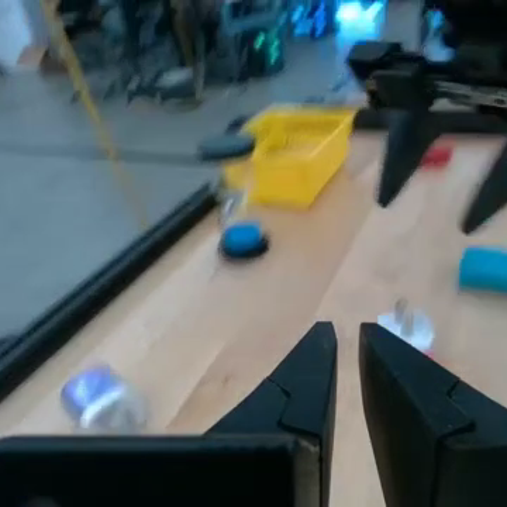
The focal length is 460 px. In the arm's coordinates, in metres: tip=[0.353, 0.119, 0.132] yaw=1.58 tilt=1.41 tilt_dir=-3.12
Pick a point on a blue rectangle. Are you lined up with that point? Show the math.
Blue rectangle: at (506, 272)
Where the gripper would land if lowered straight down: below the picture
Error right in the picture ≈ 0.121 m
Error up in the picture ≈ 0.186 m
Picture right, in the arm's axes = (cos(yaw), sin(yaw)) = (cos(1.58), sin(1.58)) = (-0.009, 1.000)
Picture up, in the arm's axes = (-sin(yaw), cos(yaw)) = (-1.000, -0.009)
Move = error right × picture right + error up × picture up = 0.121 × (-0.009, 1.000) + 0.186 × (-1.000, -0.009) = (-0.187, 0.119) m
New position = tip + move = (0.353, 0.119) + (-0.187, 0.119) = (0.166, 0.238) m
Distance to move = √((-0.187)² + 0.119²) = 0.222 m
Lined up (within 0.02 m)? 0.222 ≥ 0.02, so no
